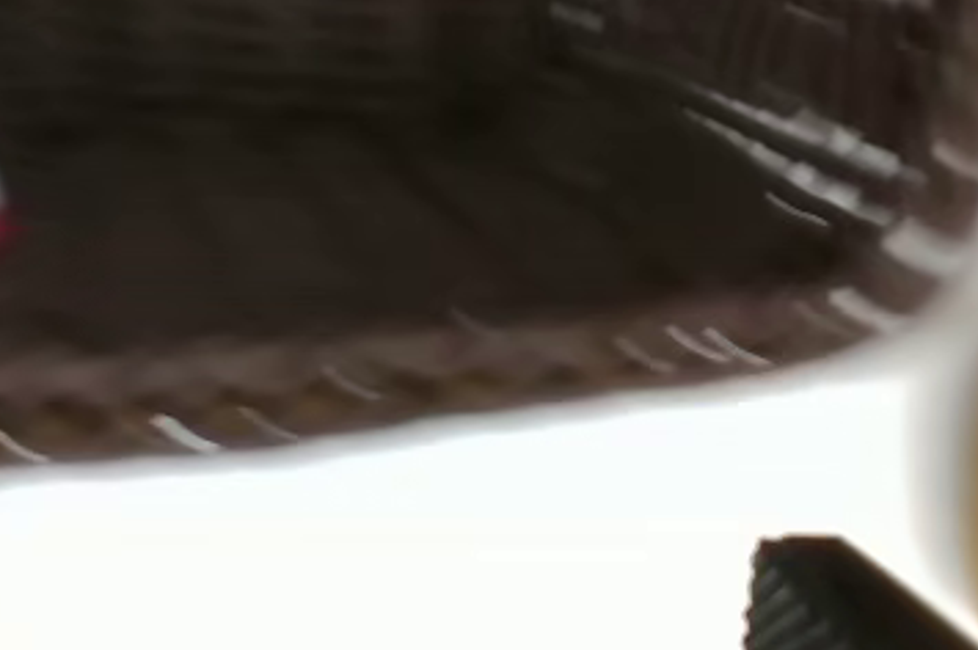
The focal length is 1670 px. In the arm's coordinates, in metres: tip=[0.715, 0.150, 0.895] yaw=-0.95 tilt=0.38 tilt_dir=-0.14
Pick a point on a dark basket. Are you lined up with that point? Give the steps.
Dark basket: at (533, 45)
Where the gripper would land: (205, 409)
Gap right in the picture ≈ 0.073 m
Gap up in the picture ≈ 0.032 m
Picture right, in the arm's axes = (cos(yaw), sin(yaw)) = (cos(-0.95), sin(-0.95)) = (0.582, -0.813)
Picture up, in the arm's axes = (-sin(yaw), cos(yaw)) = (0.813, 0.582)
Move = gap right × picture right + gap up × picture up = 0.073 × (0.582, -0.813) + 0.032 × (0.813, 0.582) = (0.069, -0.041) m
Target = tip + move = (0.715, 0.150) + (0.069, -0.041) = (0.784, 0.109) m
Distance to move = √(0.069² + (-0.041)²) = 0.080 m
Lined up (within 0.02 m)? 0.080 ≥ 0.02, so no
